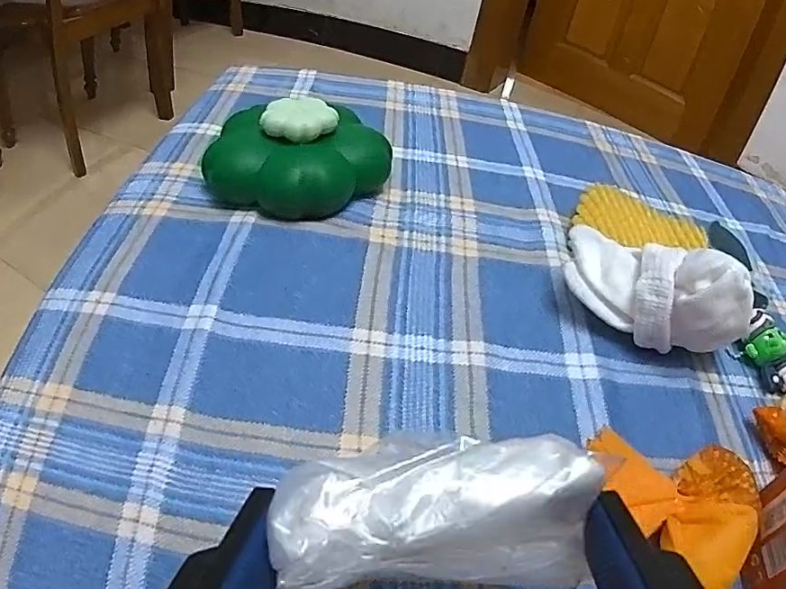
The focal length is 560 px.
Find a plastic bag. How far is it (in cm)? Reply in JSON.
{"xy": [491, 513], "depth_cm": 10.8}
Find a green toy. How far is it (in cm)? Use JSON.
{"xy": [250, 167], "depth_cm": 23.7}
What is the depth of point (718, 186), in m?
0.387
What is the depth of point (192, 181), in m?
0.259
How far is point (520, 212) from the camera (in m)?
0.293
